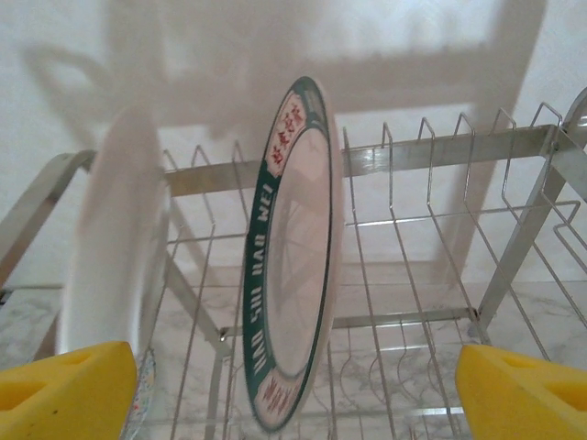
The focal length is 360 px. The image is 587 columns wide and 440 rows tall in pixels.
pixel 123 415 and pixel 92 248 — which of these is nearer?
pixel 123 415

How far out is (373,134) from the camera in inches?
15.69

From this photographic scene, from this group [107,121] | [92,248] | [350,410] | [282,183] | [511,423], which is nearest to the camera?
[511,423]

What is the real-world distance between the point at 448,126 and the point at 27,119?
48.3 centimetres

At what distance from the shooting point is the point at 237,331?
521 mm

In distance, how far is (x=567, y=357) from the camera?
0.493 metres

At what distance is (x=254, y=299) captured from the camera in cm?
26.3

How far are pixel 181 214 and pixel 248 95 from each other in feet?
0.729

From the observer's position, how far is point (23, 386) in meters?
0.071

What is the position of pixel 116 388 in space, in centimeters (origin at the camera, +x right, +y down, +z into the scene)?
(-4.2, 4.0, 8.6)

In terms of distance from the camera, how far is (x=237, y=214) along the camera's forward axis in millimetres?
518

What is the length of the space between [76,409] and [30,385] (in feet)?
0.033

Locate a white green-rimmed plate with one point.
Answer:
(294,257)

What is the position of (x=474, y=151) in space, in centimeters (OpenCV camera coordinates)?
(15.0, -5.9, 29.6)

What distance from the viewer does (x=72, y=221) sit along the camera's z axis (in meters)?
0.561

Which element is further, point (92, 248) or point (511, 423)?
point (92, 248)

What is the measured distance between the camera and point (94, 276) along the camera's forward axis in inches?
5.26

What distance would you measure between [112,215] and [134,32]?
27.1 cm
